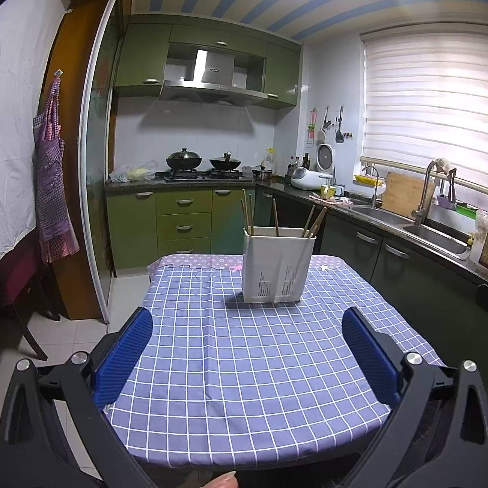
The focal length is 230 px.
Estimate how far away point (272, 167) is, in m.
2.492
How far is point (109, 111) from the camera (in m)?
1.443
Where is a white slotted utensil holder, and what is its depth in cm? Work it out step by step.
Position in the image: (277, 263)
Endpoints: (276, 302), (280, 227)
Size in the image = sqrt((280 - 276)^2 + (302 - 227)^2) = 75 px
Real size ≈ 16.7 cm
Distance from the camera = focal length * real size / size in the image = 230 * 16.7 / 75 = 51.2 cm
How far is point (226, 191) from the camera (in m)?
1.920
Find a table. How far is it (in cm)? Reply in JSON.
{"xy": [248, 360], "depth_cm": 34.9}
